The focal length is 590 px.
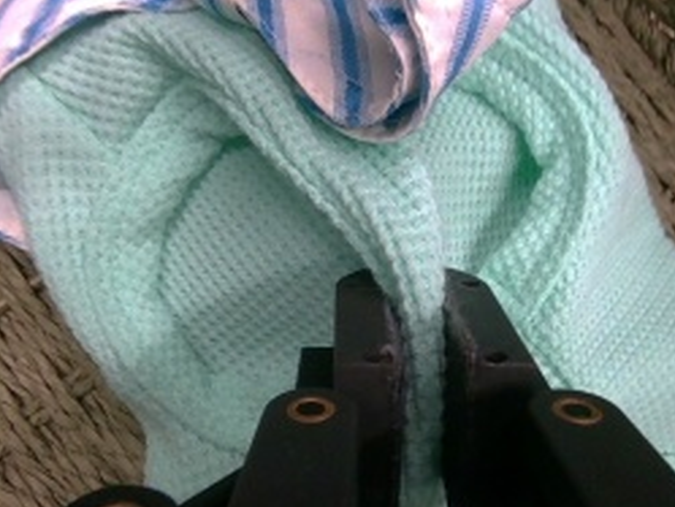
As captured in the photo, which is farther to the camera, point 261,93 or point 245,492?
point 261,93

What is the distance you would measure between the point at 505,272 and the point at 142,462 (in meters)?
0.086

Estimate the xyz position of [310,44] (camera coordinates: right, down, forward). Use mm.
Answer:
(-4, -32, 91)

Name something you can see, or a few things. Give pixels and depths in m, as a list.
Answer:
- blue-and-white striped cloth (351, 23): 0.089 m

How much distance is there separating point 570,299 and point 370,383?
45 millimetres

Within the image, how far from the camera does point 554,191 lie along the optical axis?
10.4 centimetres

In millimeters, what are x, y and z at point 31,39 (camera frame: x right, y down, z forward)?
(-49, -35, 98)

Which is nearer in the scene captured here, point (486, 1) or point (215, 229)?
point (486, 1)

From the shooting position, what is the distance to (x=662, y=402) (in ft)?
0.364

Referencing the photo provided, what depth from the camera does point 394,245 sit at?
92 millimetres

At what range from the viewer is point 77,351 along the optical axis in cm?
13.2

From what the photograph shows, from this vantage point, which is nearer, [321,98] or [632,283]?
[321,98]

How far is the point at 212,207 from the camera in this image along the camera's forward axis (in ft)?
0.355

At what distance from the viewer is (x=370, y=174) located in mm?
93

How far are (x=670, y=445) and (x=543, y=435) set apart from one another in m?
0.065

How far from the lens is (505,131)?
10.8cm

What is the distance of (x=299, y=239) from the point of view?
0.105m

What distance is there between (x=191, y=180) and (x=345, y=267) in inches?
1.24
